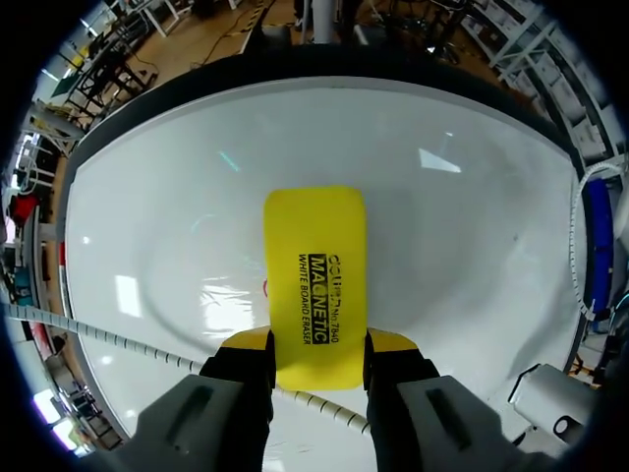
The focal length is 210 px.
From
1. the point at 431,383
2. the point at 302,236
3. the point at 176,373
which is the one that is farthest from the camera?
the point at 176,373

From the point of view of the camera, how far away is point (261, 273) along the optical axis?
0.12 m

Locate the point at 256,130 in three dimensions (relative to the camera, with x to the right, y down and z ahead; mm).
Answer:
(-45, -78, 127)

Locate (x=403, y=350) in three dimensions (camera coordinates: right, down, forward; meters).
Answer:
(0.036, 0.047, 0.075)

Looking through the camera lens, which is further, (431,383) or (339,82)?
(339,82)

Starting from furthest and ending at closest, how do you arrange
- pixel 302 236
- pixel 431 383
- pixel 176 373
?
pixel 176 373, pixel 302 236, pixel 431 383

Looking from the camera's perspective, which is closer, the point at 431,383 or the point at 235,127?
the point at 431,383

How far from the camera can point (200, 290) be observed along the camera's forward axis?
0.403 feet

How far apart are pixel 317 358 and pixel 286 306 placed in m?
0.03

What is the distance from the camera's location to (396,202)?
0.405 ft

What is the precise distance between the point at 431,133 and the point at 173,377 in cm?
29.6

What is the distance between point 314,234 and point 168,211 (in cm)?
11.9

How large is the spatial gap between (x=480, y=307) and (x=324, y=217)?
0.14 m

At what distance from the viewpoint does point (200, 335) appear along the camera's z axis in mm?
122

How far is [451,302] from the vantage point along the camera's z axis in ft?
0.40

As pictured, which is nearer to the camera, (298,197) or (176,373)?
(298,197)

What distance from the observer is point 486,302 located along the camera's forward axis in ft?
0.39

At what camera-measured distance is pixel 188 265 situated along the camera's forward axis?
124 mm

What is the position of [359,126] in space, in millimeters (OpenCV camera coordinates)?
(27, -79, 126)

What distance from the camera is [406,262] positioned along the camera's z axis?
0.12 meters

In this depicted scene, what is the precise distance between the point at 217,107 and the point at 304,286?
0.507 ft

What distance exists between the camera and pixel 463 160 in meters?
0.12

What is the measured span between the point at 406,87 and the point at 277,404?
0.27 m
